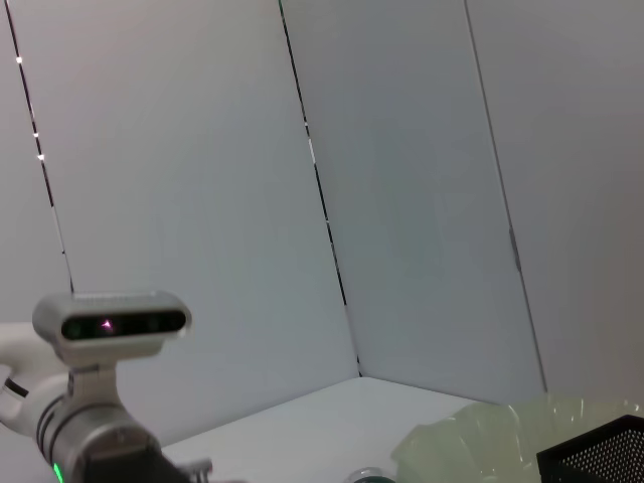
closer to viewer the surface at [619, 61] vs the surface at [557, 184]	the surface at [619, 61]
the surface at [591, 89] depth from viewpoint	55.8 cm
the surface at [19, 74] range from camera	85.3 cm
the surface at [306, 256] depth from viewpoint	102.6 cm
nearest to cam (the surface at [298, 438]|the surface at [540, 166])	the surface at [540, 166]
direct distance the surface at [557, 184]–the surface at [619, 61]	12.8 cm
